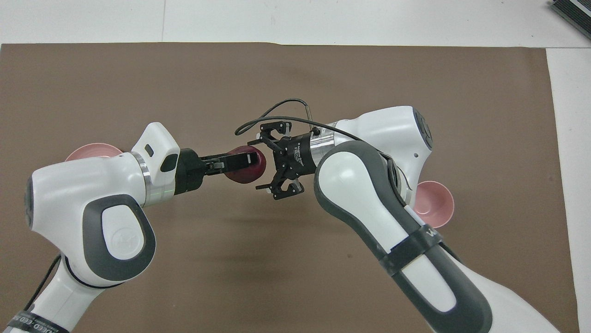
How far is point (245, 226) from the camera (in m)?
0.855
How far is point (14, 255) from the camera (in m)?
0.828
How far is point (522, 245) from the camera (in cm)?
85.4
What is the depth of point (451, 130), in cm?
89.6
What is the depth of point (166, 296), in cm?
82.6
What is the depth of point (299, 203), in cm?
86.7
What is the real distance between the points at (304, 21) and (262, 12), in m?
0.132
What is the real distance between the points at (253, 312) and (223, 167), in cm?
47.4
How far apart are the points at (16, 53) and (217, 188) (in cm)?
72.3
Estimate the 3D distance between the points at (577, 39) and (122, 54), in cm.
134.7
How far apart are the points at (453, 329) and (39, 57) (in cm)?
119.9
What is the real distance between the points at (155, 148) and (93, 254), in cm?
15.9
